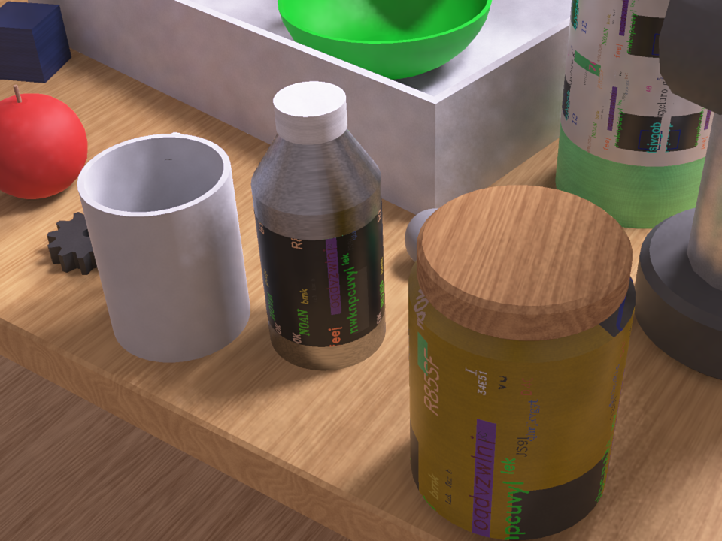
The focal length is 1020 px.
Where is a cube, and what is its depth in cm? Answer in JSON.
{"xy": [31, 41], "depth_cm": 70.2}
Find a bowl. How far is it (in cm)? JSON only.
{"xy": [386, 28], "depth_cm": 75.2}
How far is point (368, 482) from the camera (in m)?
0.425
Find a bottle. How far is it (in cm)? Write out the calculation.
Position in the image: (320, 233)
Opposite edges: (312, 81), (323, 370)
Size in the image = √((323 - 312)² + (370 - 81)²) = 289 px
Actual size ≈ 13.4 cm
Distance = focal length · actual size / size in the image = 1020 · 13.4 / 289 = 47.3 cm
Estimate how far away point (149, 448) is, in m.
1.613
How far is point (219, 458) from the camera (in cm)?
46.4
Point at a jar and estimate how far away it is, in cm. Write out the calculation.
Position in the image: (517, 358)
Opposite edges: (409, 362), (625, 362)
Size in the image = 625 - 409 = 216 px
Actual size ≈ 7.7 cm
Distance = focal length · actual size / size in the image = 1020 · 7.7 / 216 = 36.4 cm
